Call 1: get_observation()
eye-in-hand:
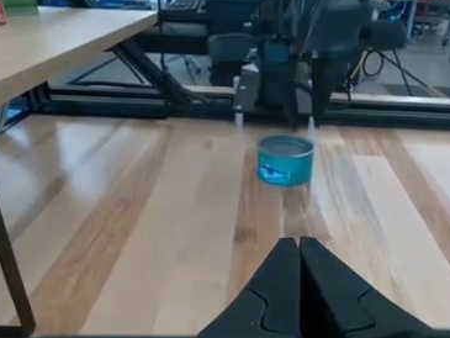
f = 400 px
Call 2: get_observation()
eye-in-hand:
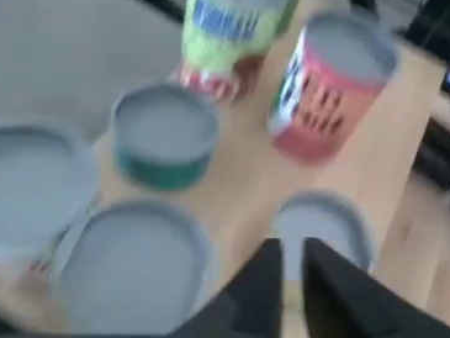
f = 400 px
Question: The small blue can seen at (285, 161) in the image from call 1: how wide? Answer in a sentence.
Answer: The width of the small blue can seen at (285, 161) in the image from call 1 is 6.1 cm.

